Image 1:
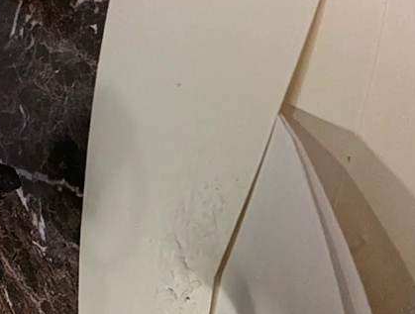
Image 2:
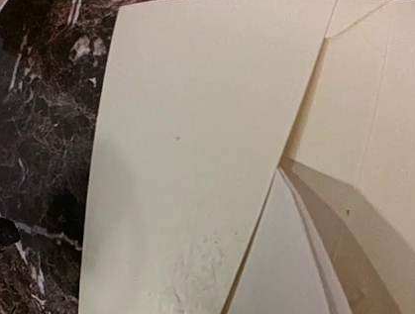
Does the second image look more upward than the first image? yes
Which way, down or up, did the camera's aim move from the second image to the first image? down
